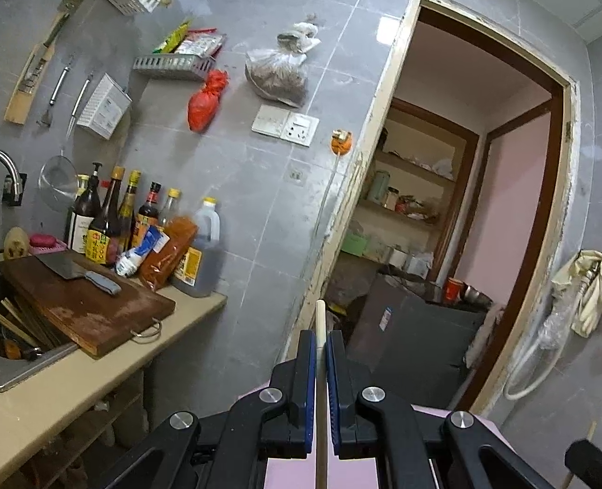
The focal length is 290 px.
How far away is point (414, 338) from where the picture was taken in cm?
110.4

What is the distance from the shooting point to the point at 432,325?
3.604 ft

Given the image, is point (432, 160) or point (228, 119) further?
point (432, 160)

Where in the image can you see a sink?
[1,327]

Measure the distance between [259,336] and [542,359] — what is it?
93.7 centimetres

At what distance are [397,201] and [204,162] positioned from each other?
5.143 ft

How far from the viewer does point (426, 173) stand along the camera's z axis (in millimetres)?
1969

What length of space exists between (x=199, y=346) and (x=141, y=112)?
791 millimetres

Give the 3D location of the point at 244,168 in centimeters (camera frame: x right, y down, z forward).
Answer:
(-15.7, -20.9, 76.4)

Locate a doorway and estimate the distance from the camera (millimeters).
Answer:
[455,229], 1844 millimeters

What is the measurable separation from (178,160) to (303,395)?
0.849 meters

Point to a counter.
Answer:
[43,398]

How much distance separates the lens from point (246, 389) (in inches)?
31.78

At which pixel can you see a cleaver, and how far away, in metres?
(74,272), 0.476 metres

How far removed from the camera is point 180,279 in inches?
27.58

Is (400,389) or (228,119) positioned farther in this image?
(400,389)

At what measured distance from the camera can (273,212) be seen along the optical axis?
0.765 meters

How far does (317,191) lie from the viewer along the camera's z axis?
753 millimetres

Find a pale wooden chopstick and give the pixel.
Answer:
(319,430)

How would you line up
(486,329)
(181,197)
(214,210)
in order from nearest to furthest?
(214,210) → (181,197) → (486,329)

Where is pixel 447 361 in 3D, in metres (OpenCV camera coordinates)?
(0.668, 0.529, 1.110)

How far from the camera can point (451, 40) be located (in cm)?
125.3
